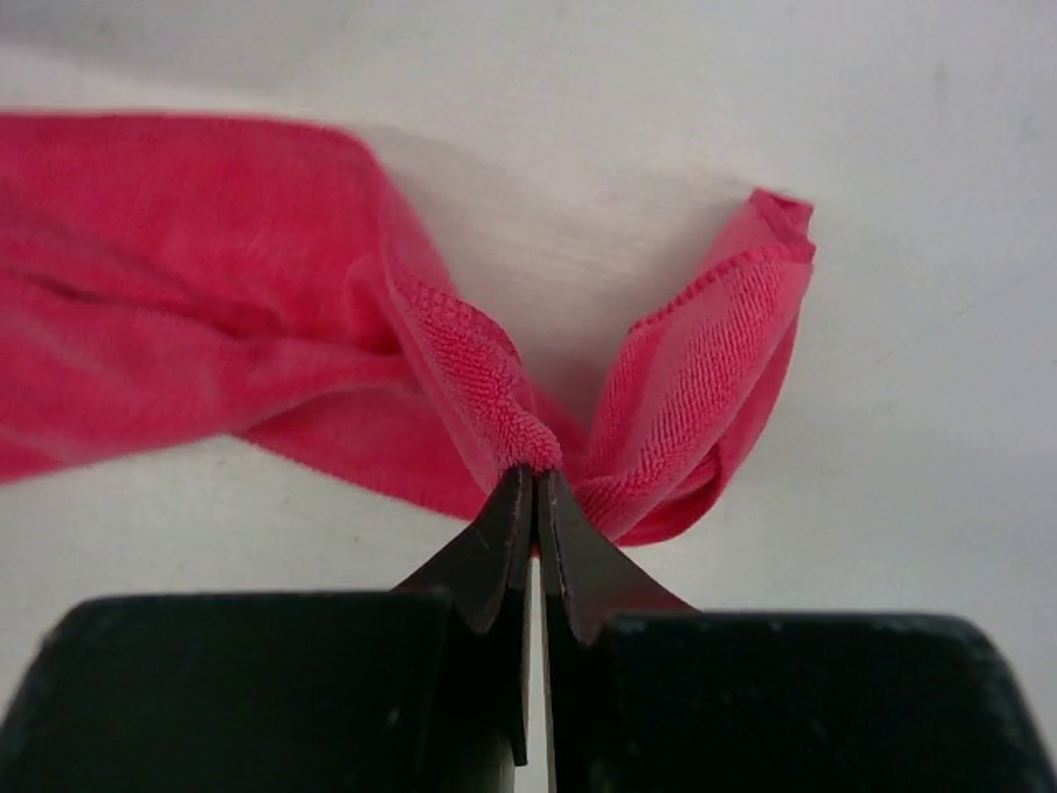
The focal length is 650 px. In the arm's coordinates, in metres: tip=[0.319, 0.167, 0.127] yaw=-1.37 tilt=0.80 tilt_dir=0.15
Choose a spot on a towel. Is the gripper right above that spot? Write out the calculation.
Towel: pixel (210, 276)
Going straight down, the gripper lands at: (524, 428)
Error right in the image ≈ -0.117 m
Error up in the image ≈ 0.060 m
Image right, in the arm's axes = (cos(yaw), sin(yaw)) = (cos(-1.37), sin(-1.37)) = (0.199, -0.980)
Image up, in the arm's axes = (-sin(yaw), cos(yaw)) = (0.980, 0.199)
Move = error right · image right + error up · image up = -0.117 · (0.199, -0.980) + 0.060 · (0.980, 0.199) = (0.036, 0.127) m
Target = tip + move = (0.319, 0.167) + (0.036, 0.127) = (0.355, 0.294) m
Length of the move = √(0.036² + 0.127²) = 0.132 m
Lined up (within 0.02 m)? 0.132 ≥ 0.02, so no
